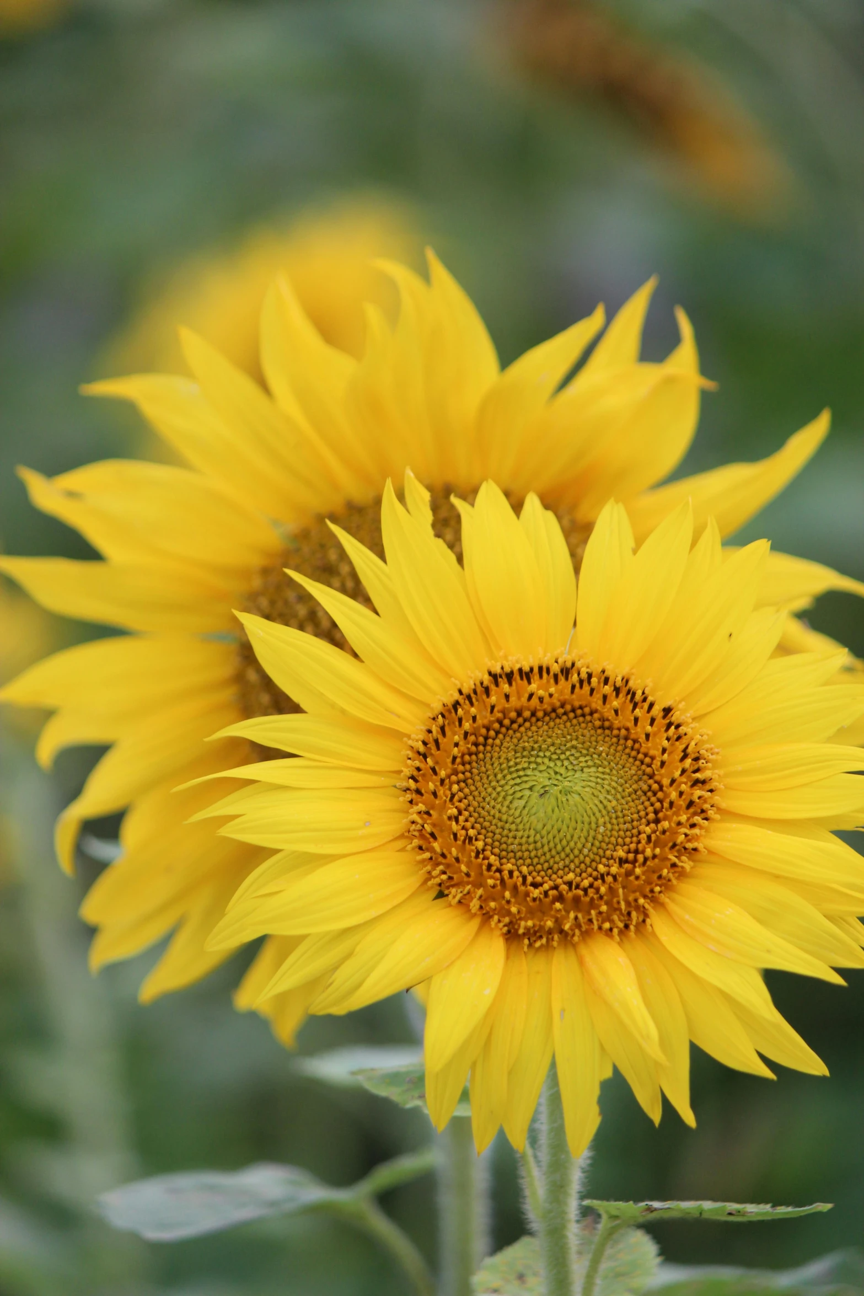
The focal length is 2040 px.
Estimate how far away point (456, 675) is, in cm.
45.8
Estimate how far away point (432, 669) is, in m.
0.457
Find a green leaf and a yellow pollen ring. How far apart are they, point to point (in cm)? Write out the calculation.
Green leaf: pixel (245, 1198), depth ≈ 50.6 cm
Yellow pollen ring: pixel (558, 800), depth ≈ 44.7 cm
Difference in the image plane ≈ 12.7 cm
Depth difference = 50.6 - 44.7 = 5.9 cm
Distance = sqrt(difference in the image plane^2 + depth difference^2) = sqrt(12.7^2 + 5.9^2) = 14.0 cm
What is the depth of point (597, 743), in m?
0.460
